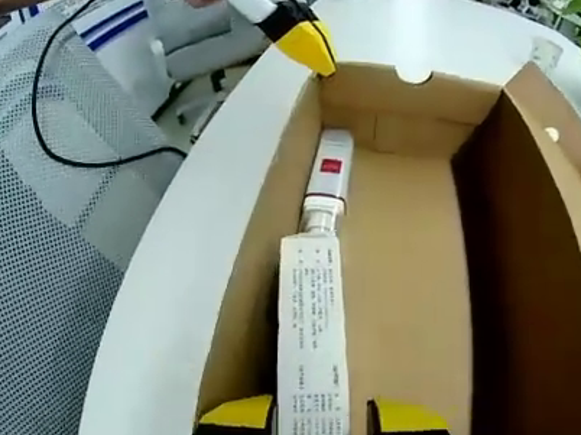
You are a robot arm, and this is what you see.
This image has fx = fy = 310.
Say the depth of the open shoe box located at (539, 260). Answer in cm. around 12.6 cm
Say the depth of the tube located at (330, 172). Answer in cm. around 21.8 cm
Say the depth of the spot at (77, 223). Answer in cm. around 21.6 cm
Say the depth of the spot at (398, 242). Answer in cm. around 20.7 cm
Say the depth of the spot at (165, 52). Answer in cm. around 150.8 cm
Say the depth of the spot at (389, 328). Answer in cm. around 16.9 cm
